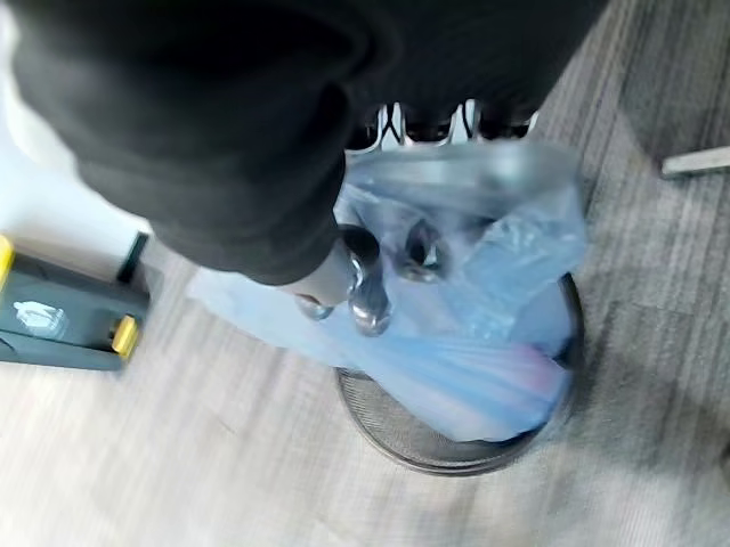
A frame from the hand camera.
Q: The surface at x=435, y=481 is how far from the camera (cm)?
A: around 46.6 cm
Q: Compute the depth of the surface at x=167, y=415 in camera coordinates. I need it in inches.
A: around 31.0 in
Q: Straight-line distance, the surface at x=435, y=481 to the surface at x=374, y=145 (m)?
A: around 0.458 m
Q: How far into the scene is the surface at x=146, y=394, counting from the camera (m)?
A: around 0.854 m
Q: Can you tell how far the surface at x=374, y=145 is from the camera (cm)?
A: around 13.7 cm
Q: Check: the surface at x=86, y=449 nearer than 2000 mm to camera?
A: yes
